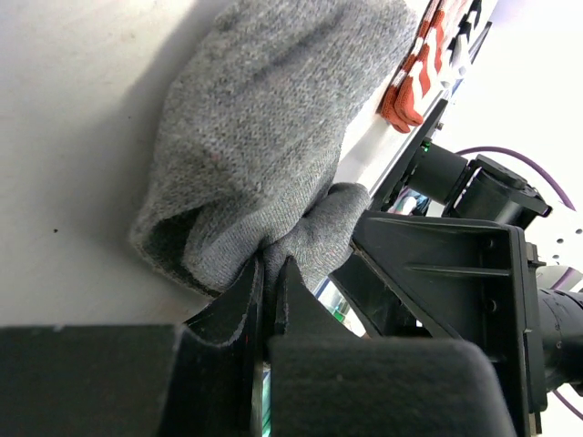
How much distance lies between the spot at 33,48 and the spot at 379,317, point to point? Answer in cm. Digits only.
20.0
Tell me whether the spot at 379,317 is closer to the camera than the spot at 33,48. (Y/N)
N
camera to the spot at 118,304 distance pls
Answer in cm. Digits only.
8.6
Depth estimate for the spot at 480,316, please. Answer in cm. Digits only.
17.0
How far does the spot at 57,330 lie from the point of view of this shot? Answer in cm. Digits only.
3.5
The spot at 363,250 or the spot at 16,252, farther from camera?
spot at 363,250
